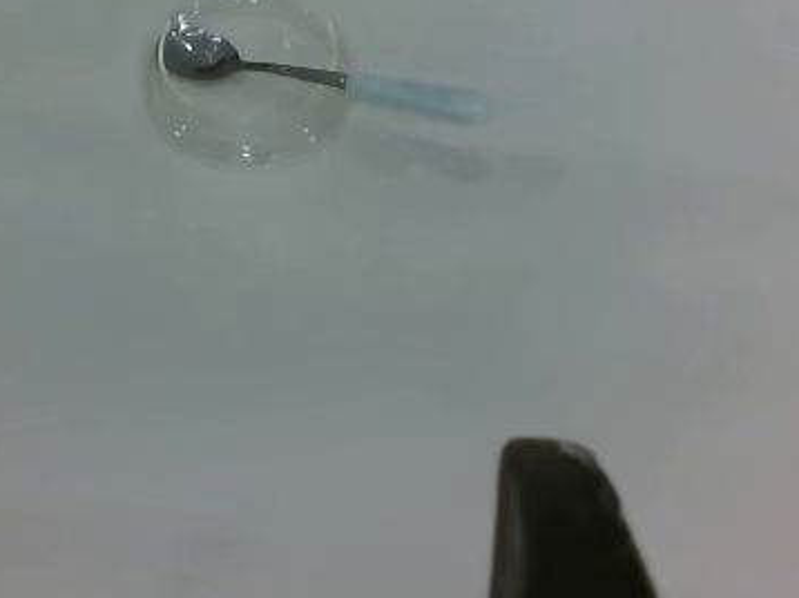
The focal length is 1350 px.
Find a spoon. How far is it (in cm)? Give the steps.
Location: (195, 52)
Edges: (164, 45), (479, 120)
Size in pixels = sqrt((479 - 164)^2 + (120 - 45)^2) = 324 px
Real size: about 13.4 cm
Distance = focal length * real size / size in pixels = 1350 * 13.4 / 324 = 55.8 cm
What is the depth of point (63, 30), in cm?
58.6
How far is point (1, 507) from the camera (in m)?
0.477
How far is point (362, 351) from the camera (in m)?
0.502
